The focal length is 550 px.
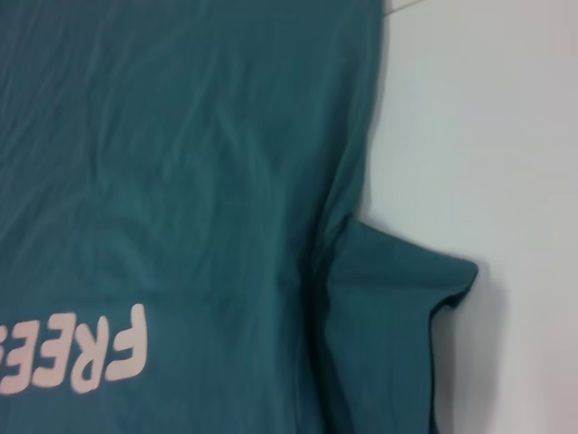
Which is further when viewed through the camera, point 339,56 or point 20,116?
point 20,116

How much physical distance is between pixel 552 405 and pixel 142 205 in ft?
0.993

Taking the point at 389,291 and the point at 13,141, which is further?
the point at 13,141

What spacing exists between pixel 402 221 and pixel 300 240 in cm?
6.1

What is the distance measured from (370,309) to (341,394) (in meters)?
0.046

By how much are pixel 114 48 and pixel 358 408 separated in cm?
42.2

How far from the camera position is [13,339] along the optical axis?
436 mm

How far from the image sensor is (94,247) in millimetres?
427

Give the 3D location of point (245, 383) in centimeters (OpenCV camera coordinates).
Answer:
(-2.7, 9.2, 30.9)

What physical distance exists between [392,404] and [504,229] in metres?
0.102

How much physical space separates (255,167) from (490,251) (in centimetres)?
16.7

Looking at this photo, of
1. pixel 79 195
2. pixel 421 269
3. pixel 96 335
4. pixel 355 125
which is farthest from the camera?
pixel 79 195

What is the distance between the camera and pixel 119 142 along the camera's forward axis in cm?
46.8

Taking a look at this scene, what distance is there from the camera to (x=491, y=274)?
268 millimetres

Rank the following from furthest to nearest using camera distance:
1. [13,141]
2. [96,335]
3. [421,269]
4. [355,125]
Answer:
[13,141] > [96,335] > [355,125] > [421,269]

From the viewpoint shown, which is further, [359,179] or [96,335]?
[96,335]

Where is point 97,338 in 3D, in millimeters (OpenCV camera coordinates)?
(-139, 84, 390)

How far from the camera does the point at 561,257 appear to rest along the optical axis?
255 millimetres

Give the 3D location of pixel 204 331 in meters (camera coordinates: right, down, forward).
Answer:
(-0.055, 0.069, 0.340)

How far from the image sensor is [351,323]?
0.960 ft

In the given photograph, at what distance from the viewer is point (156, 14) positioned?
0.518 metres

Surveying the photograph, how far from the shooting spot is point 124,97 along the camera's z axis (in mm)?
493

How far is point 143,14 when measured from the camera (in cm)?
53.1
